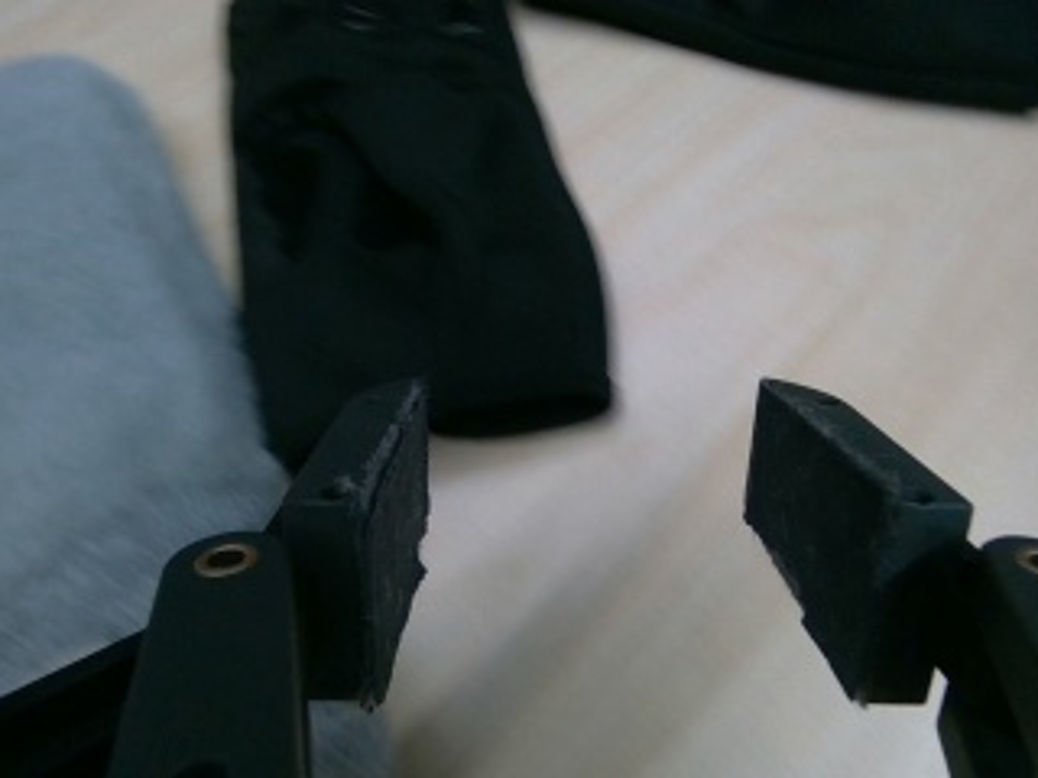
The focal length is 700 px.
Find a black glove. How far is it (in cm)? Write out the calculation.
Pixel: (420, 273)
Endpoints: (242, 238), (563, 186)
Size in the image = sqrt((563 - 242)^2 + (238 - 186)^2) = 325 px
Physical size ≈ 8.7 cm
Depth = focal length * physical size / size in the image = 700 * 8.7 / 325 = 18.7 cm
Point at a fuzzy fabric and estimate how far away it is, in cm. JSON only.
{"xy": [53, 452], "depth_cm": 13.6}
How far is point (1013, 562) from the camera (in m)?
0.065
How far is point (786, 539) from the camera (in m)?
0.093
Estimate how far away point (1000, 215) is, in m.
0.198
